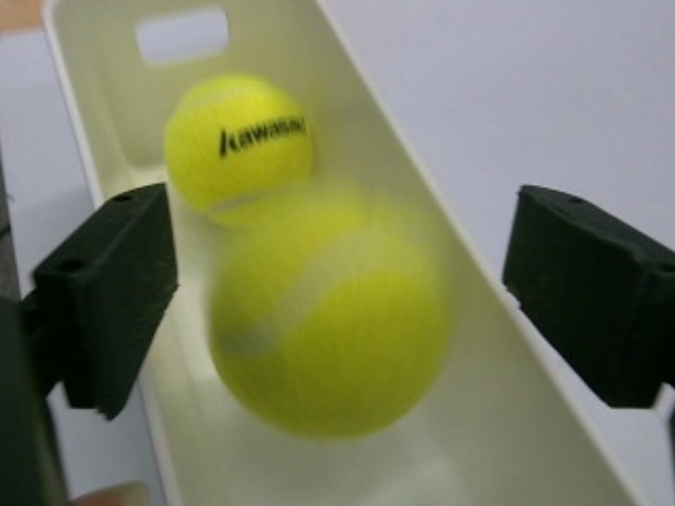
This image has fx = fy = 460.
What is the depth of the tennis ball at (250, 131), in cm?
19.4
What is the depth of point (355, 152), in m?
0.17
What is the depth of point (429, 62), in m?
0.30
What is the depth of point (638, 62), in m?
0.32
